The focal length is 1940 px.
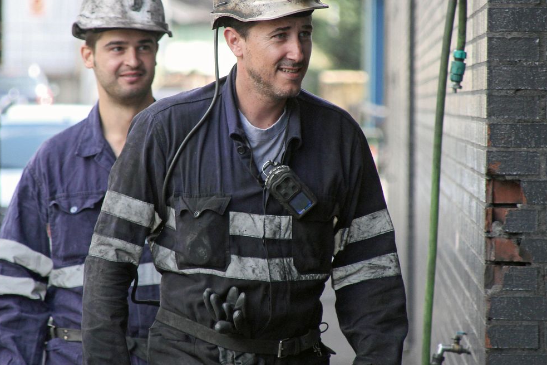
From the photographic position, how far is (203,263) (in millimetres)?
5700

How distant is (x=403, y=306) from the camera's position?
6145mm

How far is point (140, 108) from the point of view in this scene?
7.72m

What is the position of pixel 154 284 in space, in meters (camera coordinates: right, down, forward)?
(-0.43, 0.37, 6.98)

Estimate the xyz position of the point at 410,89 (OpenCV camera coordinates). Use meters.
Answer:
(1.03, -0.70, 14.64)

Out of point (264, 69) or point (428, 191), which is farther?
point (428, 191)

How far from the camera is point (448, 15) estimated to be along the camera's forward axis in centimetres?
666

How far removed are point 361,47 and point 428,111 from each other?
5917 cm

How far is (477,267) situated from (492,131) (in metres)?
0.60

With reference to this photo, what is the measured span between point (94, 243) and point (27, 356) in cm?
128

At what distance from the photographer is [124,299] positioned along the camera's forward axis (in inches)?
233

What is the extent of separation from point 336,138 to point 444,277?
9.57 ft

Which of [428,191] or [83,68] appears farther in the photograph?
[83,68]

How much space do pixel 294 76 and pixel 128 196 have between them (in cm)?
62

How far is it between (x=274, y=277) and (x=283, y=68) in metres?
0.64

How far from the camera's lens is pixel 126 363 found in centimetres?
581

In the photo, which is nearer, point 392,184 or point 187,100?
point 187,100

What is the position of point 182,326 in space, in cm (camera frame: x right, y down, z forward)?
(-27, 43, 580)

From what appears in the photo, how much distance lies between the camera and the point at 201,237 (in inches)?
225

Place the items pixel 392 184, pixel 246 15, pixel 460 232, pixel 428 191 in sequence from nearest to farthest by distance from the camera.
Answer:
pixel 246 15
pixel 460 232
pixel 428 191
pixel 392 184

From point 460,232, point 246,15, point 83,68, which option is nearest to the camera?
point 246,15

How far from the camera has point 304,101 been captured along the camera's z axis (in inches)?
244

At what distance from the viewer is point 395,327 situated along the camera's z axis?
19.9 ft
